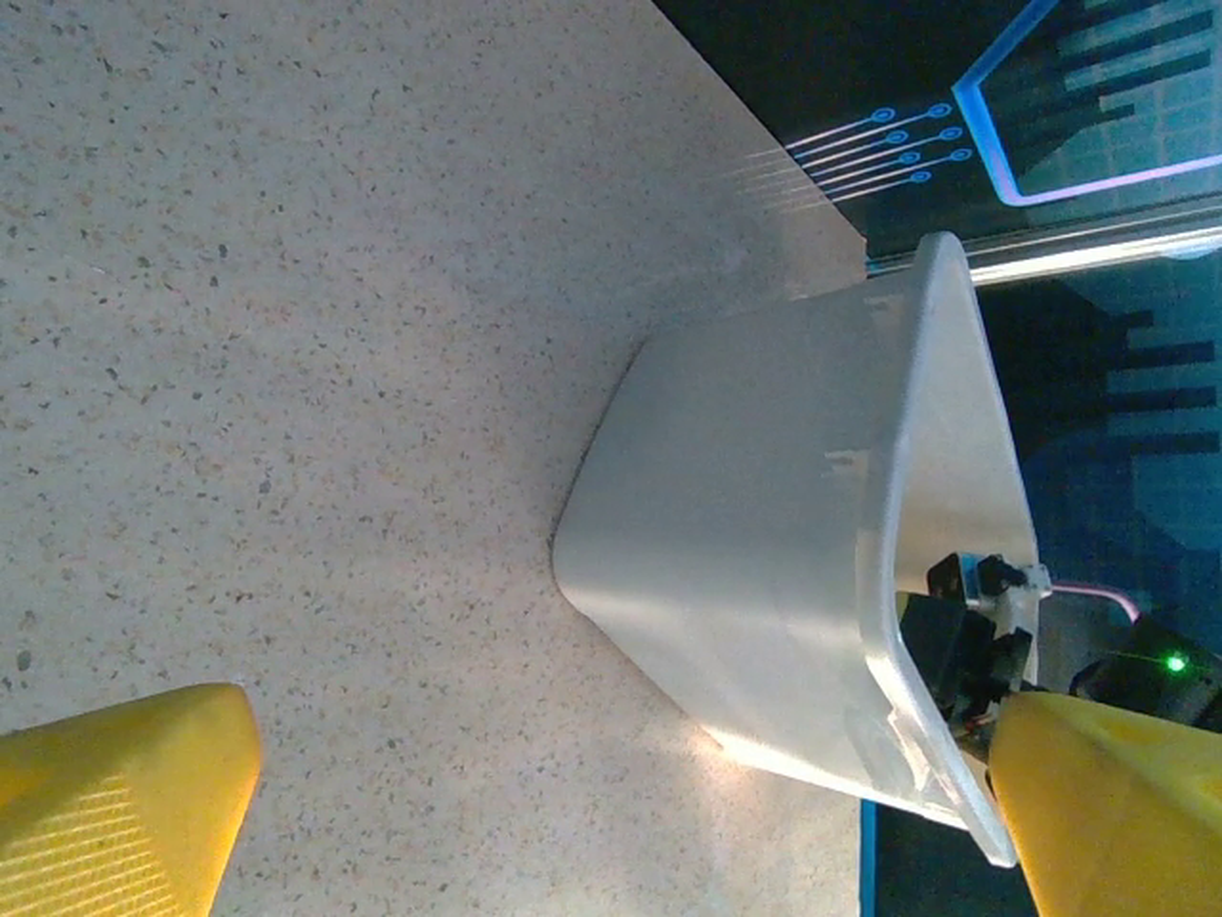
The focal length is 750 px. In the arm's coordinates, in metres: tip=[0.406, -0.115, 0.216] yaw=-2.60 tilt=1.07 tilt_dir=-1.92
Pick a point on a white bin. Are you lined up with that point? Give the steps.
White bin: pixel (795, 457)
Going straight down, the gripper lands at: (48, 623)
Error right in the image ≈ 0.215 m
Error up in the image ≈ 0.059 m
Image right, in the arm's axes = (cos(yaw), sin(yaw)) = (cos(-2.60), sin(-2.60)) = (-0.857, -0.516)
Image up, in the arm's axes = (-sin(yaw), cos(yaw)) = (0.516, -0.857)
Move = error right × image right + error up × image up = 0.215 × (-0.857, -0.516) + 0.059 × (0.516, -0.857) = (-0.154, -0.162) m
Goal = tip + move = (0.406, -0.115) + (-0.154, -0.162) = (0.252, -0.277) m
Length of the move = √((-0.154)² + (-0.162)²) = 0.224 m
Lined up (within 0.02 m)? 0.224 ≥ 0.02, so no
